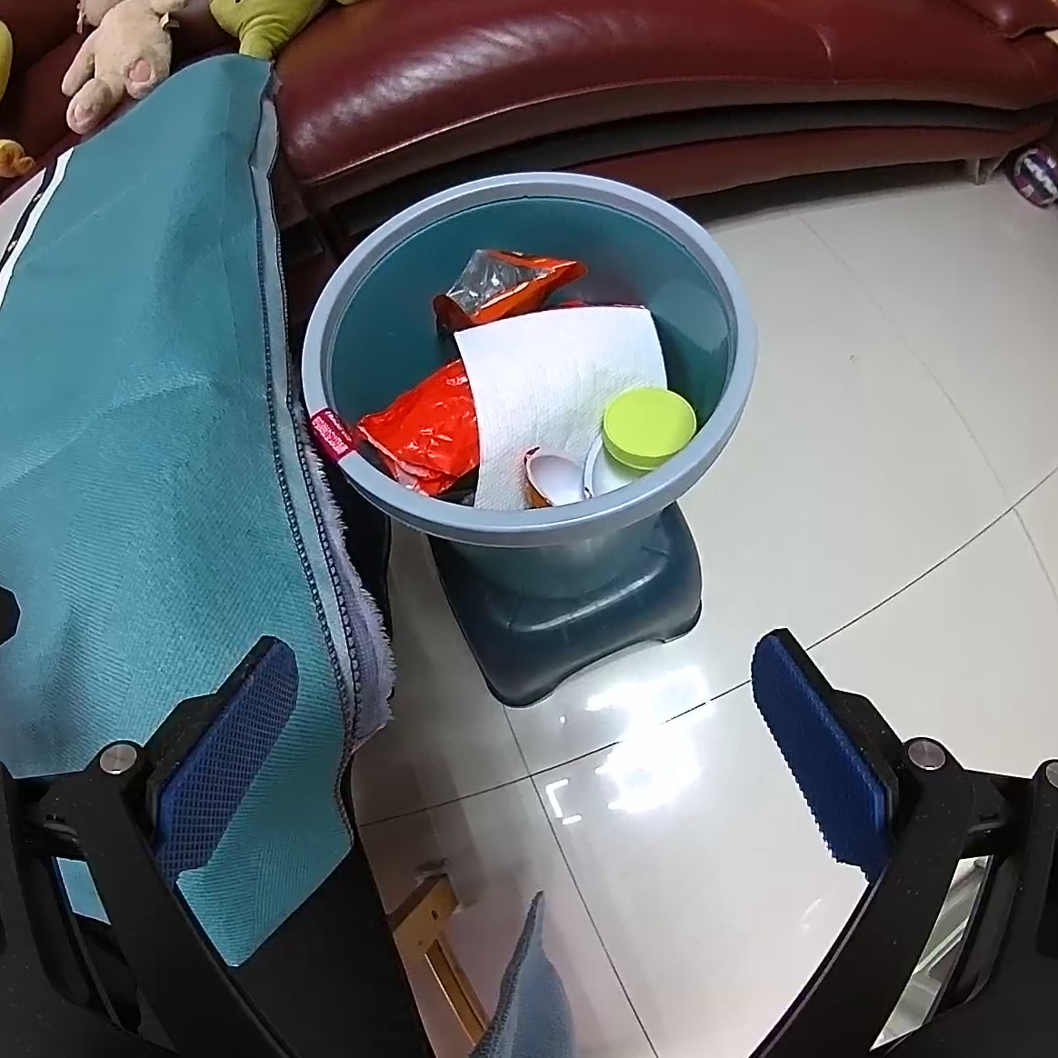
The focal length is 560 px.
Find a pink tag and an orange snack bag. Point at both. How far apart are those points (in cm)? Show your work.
Pink tag: pixel (332, 435), depth: about 24.8 cm
Orange snack bag: pixel (511, 281), depth: about 32.9 cm
Offset in the image plane: about 13.0 cm
Depth offset = 32.9 - 24.8 = 8.1 cm
Total distance = sqrt(offset in the image plane^2 + depth offset^2) = sqrt(13.0^2 + 8.1^2) = 15.3 cm
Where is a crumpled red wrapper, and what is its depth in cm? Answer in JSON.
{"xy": [424, 435], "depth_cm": 28.5}
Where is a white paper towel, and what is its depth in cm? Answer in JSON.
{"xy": [570, 379], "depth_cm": 32.1}
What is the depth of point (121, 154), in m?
0.329
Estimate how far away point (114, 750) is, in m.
0.061
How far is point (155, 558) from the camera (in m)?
0.168
